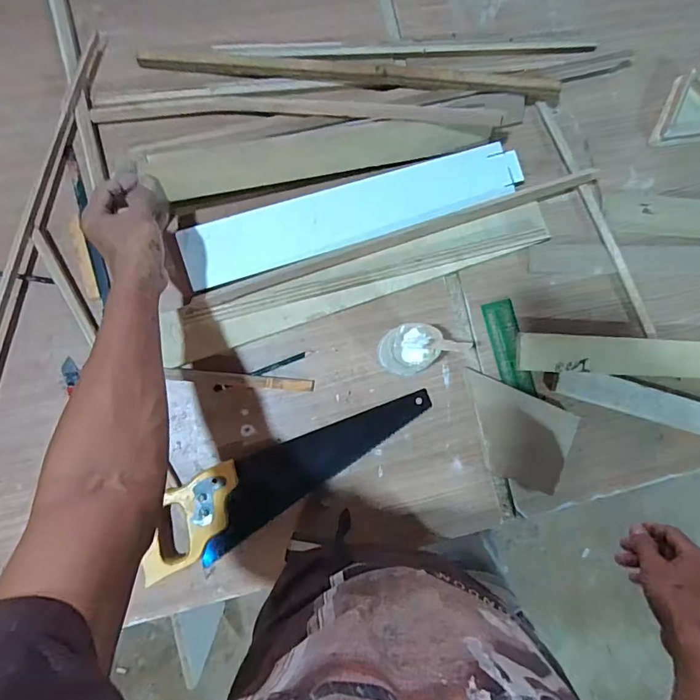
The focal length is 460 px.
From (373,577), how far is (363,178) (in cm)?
48.8

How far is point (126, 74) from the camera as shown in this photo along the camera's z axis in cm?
61.5

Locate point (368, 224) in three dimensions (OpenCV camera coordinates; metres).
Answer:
(0.025, -0.169, 0.625)

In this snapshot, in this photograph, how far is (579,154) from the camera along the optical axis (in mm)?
676

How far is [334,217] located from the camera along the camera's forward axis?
2.048 ft

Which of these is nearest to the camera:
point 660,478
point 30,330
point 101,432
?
point 101,432

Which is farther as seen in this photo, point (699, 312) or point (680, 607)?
point (699, 312)

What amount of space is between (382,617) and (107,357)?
0.31 meters

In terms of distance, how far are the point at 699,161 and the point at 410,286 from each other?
1.590 feet

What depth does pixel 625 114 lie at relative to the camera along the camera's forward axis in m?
0.69

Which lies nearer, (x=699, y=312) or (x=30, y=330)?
(x=30, y=330)

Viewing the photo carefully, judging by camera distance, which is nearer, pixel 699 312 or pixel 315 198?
pixel 315 198

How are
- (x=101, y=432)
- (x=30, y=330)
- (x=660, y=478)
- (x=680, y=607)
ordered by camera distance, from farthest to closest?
(x=660, y=478) > (x=30, y=330) > (x=680, y=607) > (x=101, y=432)

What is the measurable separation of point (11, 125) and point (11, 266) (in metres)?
0.23

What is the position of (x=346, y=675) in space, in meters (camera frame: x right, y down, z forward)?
(-0.002, 0.177, 0.251)

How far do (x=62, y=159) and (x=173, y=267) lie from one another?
0.20 meters

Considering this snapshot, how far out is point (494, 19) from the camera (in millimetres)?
687

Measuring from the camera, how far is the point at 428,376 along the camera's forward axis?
637 millimetres

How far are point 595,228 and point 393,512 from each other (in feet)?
1.61

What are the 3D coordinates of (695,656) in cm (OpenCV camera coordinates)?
(30.2, 26.8, 40.4)

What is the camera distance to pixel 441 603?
357 millimetres

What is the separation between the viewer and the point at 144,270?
0.47 meters

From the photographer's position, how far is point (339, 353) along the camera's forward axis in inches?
24.79
